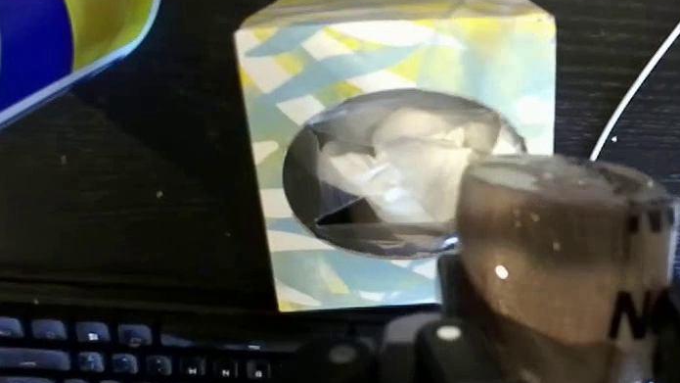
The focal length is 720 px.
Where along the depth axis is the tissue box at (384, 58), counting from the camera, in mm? 254 millimeters
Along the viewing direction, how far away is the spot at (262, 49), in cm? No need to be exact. 26 centimeters
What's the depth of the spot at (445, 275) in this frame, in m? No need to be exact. 0.16 meters
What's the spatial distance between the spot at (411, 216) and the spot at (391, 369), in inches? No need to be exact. 6 inches
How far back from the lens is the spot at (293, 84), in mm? 261 millimeters
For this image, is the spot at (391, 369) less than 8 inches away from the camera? yes
